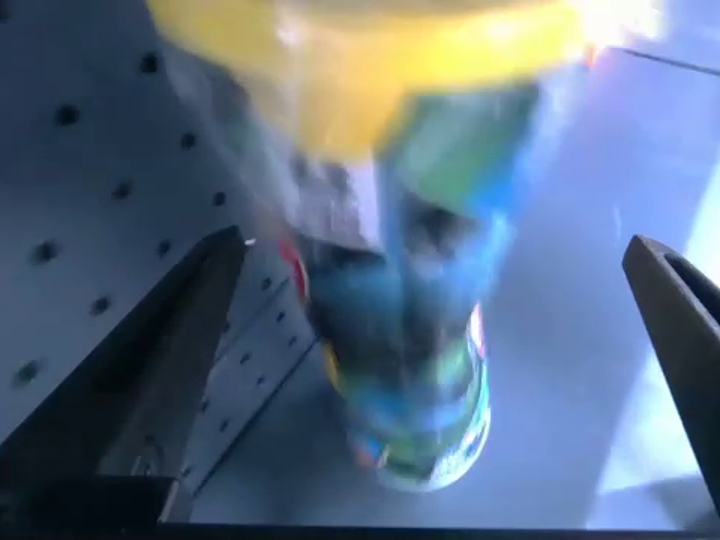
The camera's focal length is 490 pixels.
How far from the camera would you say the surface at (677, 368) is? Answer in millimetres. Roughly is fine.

97 mm

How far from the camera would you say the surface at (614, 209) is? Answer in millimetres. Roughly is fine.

299 mm

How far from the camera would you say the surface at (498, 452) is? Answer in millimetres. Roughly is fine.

217 mm

